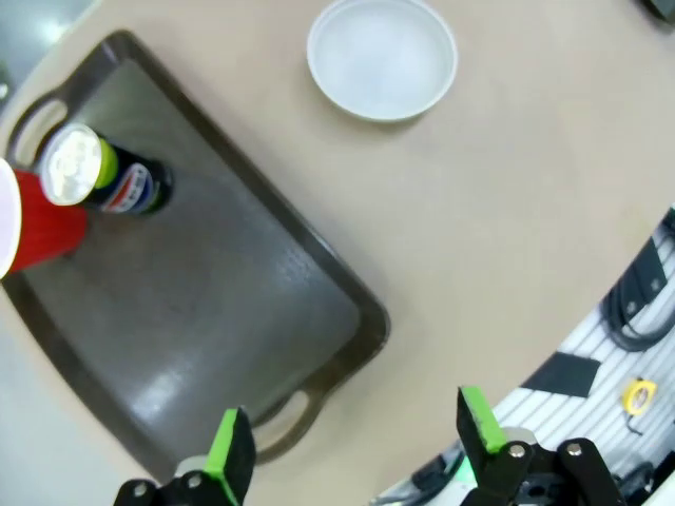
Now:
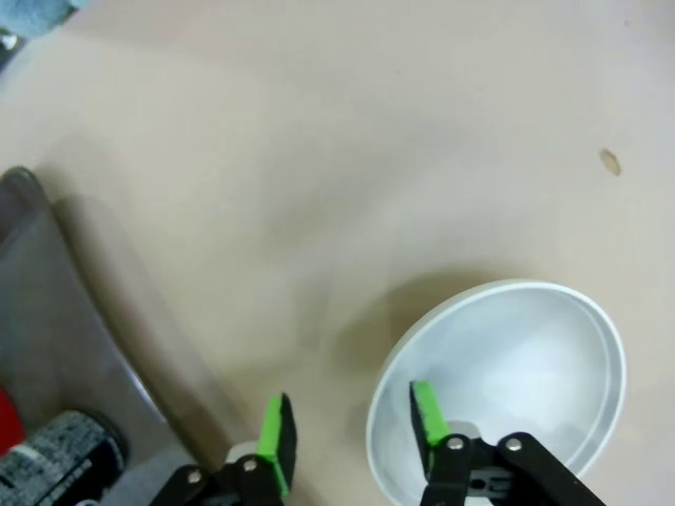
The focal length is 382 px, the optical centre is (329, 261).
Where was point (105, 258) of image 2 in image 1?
[156, 52]
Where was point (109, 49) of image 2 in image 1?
out of view
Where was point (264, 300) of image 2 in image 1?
[240, 47]
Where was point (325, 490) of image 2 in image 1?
[294, 156]
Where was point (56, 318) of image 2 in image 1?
[123, 95]
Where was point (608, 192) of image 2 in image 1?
out of view
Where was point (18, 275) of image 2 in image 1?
[97, 84]
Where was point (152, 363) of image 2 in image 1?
[183, 95]
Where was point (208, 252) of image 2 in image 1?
[210, 34]
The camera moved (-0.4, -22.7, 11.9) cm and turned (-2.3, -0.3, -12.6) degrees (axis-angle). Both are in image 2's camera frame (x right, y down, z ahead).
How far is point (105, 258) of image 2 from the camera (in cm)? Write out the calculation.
Same point in image 1: (156, 52)
Lens distortion: too large to triangulate
Depth by eye ≈ 15.8 cm
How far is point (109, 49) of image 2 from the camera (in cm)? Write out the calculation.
Same point in image 1: out of view, so can't triangulate
Depth by eye ≈ 14.3 cm
